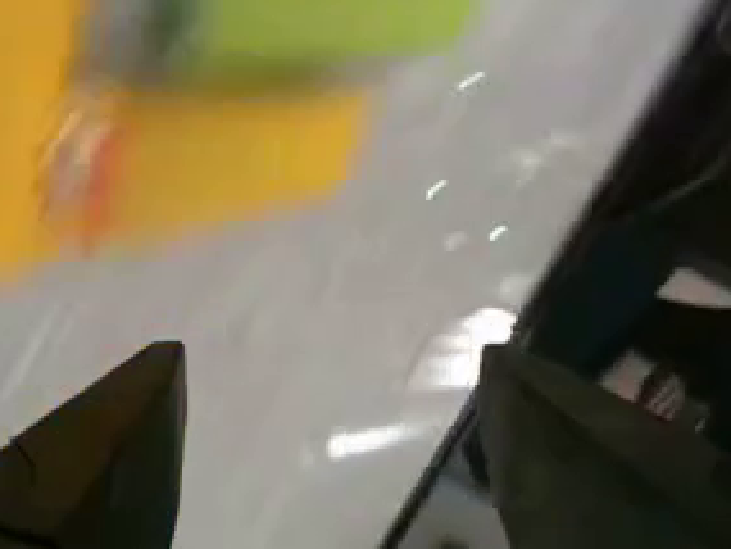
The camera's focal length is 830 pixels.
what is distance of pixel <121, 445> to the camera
7.4 centimetres

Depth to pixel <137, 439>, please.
7.8 centimetres

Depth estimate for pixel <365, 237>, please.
23.2 centimetres

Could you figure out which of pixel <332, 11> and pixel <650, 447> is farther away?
pixel <332, 11>

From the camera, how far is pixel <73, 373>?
17.7 centimetres

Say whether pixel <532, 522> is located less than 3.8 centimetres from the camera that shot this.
nope

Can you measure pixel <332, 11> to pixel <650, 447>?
10.6 centimetres

